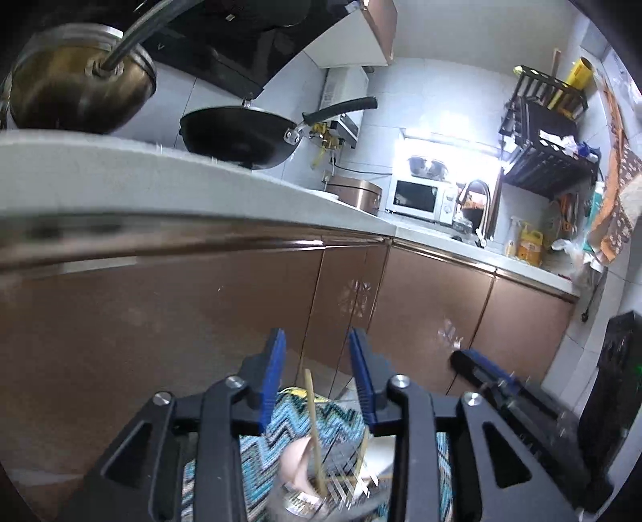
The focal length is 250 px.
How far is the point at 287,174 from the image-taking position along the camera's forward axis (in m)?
1.141

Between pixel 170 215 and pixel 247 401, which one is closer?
pixel 247 401

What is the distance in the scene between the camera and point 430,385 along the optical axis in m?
0.907

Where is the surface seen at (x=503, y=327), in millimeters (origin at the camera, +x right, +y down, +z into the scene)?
(732, 221, 748)

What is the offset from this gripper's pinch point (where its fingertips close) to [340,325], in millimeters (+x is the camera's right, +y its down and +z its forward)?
(62, 110, 510)

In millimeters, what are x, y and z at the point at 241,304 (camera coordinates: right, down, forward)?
(-86, 37, 267)

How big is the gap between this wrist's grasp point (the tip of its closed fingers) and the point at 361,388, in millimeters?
48

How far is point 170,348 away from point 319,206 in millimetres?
263

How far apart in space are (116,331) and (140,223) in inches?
3.30

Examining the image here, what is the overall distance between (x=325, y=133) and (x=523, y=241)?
1.284 m

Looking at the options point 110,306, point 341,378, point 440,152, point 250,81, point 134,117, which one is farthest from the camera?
point 440,152

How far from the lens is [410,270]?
91.8 centimetres

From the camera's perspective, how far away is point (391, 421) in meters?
0.068

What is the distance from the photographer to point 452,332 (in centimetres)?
85.2

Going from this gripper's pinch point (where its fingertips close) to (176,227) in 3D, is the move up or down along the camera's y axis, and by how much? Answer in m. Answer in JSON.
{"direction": "up", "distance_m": 0.069}

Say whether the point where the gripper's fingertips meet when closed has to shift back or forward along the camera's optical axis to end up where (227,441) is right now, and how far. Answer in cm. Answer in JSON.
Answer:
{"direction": "back", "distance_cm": 7.6}

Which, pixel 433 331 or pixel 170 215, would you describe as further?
pixel 433 331

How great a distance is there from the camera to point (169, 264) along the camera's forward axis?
173 mm

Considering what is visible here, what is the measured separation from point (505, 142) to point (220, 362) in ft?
5.672

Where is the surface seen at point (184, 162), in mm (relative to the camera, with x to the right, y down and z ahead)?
(-98, -80, 150)

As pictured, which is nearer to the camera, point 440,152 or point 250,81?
point 250,81

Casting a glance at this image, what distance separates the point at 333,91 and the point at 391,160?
22.29 inches

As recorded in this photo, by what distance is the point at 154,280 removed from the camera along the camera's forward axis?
6.40 inches

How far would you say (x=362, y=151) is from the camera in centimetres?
146.6

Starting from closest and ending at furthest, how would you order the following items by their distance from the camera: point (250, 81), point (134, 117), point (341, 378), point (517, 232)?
point (134, 117) → point (250, 81) → point (341, 378) → point (517, 232)

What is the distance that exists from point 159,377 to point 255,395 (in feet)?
0.575

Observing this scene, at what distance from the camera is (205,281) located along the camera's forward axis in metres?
0.213
